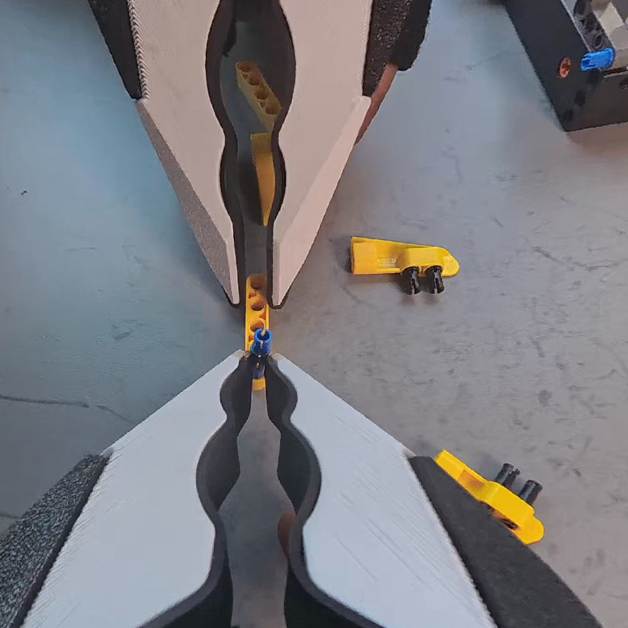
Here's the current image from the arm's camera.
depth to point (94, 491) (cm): 7.9
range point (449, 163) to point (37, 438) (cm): 18.3
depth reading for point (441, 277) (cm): 19.1
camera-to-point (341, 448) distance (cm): 9.5
